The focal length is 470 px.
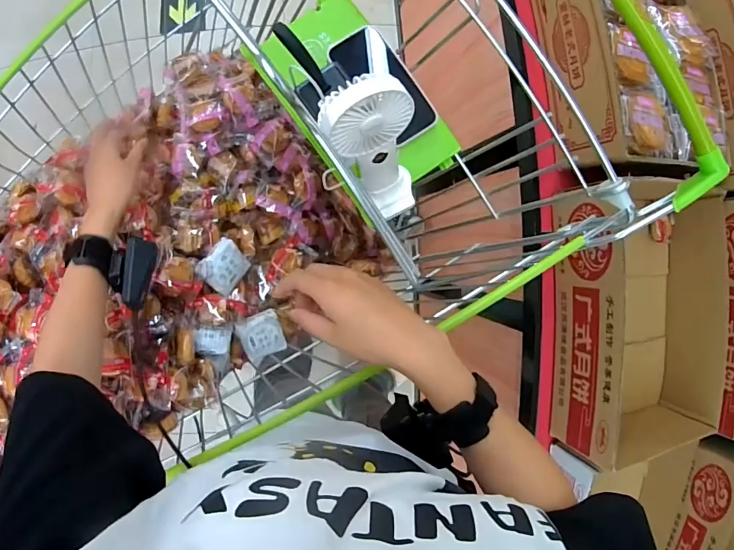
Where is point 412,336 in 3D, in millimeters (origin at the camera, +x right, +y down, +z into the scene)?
(33, 45, 340)

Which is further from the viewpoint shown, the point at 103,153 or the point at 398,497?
the point at 103,153

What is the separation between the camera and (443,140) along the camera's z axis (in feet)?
1.857

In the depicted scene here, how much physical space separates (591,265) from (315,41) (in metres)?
0.465

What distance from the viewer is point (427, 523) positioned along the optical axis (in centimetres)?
23.0

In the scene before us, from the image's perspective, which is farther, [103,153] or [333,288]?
[103,153]

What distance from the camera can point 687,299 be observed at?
0.663 m

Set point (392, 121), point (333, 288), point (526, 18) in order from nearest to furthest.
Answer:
1. point (333, 288)
2. point (392, 121)
3. point (526, 18)

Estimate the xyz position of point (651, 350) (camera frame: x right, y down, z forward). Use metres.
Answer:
(0.524, 0.135, 0.733)

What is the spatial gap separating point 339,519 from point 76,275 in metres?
0.322

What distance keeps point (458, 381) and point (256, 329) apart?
14.80 inches

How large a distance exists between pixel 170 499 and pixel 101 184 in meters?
0.341

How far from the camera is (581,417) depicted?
613 mm

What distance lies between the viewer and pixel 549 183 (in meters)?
0.657

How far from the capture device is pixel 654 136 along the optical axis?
54.4cm

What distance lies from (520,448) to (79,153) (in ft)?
2.111

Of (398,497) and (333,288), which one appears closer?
(398,497)

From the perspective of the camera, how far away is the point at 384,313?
344 millimetres

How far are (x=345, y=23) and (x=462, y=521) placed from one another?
0.543 meters

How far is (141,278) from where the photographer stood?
16.71 inches

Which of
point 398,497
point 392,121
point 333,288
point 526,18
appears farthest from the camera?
point 526,18

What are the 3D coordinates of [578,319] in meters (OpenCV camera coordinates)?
(0.307, 0.063, 0.627)

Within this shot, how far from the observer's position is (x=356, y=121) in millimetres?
393
